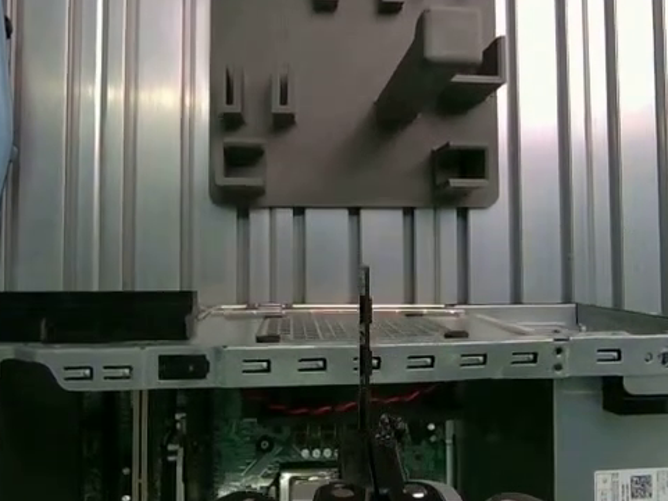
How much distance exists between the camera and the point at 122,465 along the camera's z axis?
1.176 feet

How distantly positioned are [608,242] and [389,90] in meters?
0.21

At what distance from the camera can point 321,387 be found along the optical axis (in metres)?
0.23

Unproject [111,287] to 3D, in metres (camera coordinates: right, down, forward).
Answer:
(-0.153, 0.026, 0.378)

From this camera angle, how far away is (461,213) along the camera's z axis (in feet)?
1.32

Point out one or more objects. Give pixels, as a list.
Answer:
- ram [365, 353]

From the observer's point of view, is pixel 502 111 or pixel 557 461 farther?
pixel 502 111

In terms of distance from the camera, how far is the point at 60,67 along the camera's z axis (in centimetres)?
37.8

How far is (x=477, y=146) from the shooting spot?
14.02 inches

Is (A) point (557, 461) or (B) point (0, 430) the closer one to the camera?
(B) point (0, 430)

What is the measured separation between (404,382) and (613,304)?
0.846 ft

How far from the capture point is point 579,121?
0.41 meters

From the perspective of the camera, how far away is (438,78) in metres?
0.28

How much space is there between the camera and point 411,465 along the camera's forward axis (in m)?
0.38

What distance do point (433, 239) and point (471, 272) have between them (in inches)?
1.44

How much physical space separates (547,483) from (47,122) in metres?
0.38

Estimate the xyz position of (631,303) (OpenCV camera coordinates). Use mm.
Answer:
(222, 39, 408)

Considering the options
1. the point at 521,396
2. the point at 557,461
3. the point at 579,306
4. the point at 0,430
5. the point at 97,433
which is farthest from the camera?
the point at 579,306
